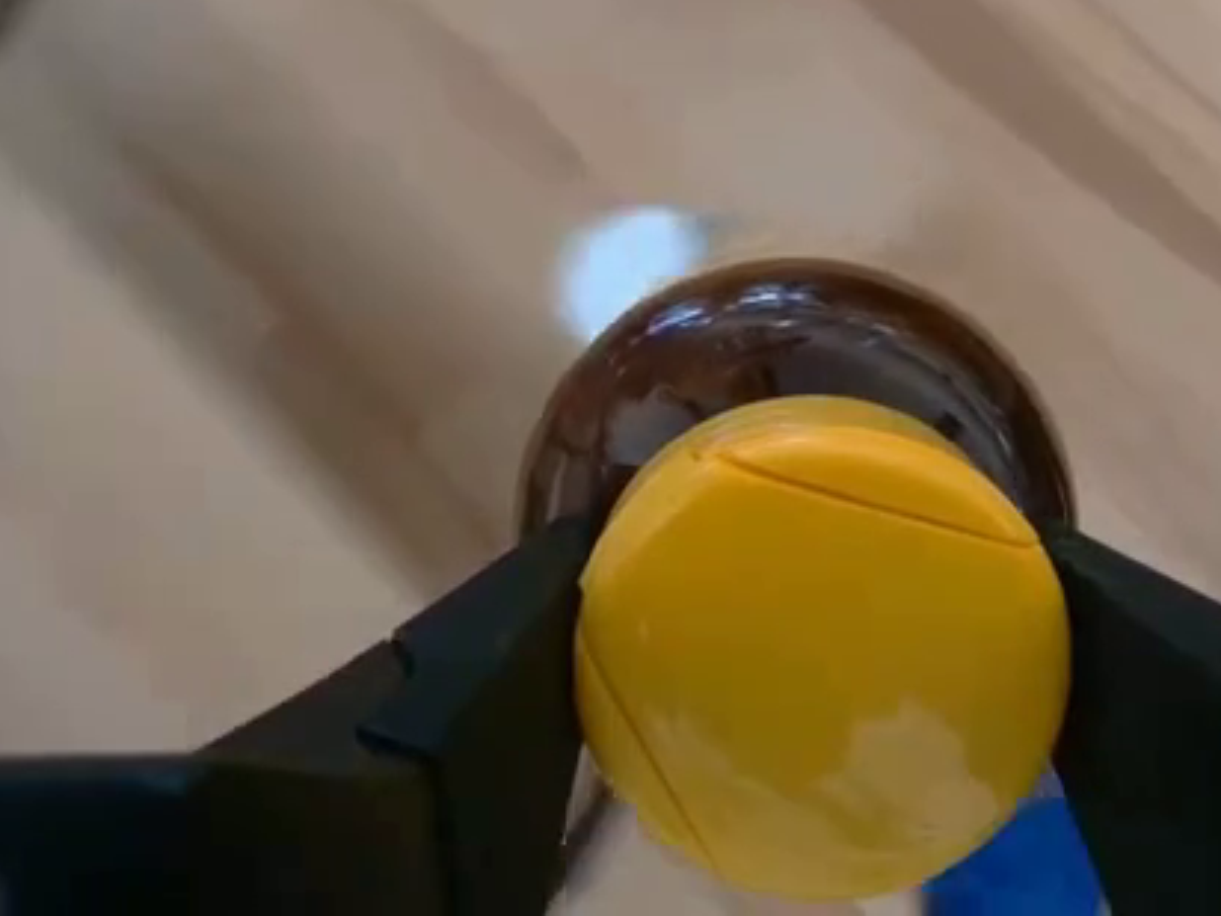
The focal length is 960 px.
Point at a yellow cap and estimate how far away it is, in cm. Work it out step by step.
Pixel: (822, 653)
Endpoints: (639, 475), (995, 831)
Size in the image = sqrt((995 - 639)**2 + (831 - 475)**2) = 503 px
True size ~ 4.7 cm
Distance from the camera = focal length * true size / size in the image = 960 * 4.7 / 503 = 9.0 cm
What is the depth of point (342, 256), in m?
0.40
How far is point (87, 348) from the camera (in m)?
0.25
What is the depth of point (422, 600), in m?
0.24
